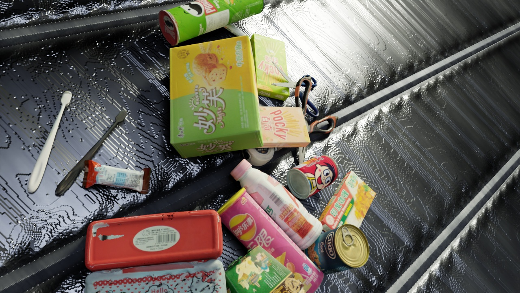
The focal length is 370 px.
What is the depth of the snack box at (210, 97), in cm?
69.4
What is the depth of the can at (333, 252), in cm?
68.7
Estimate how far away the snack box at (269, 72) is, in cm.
86.6
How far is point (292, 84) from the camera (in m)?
0.860
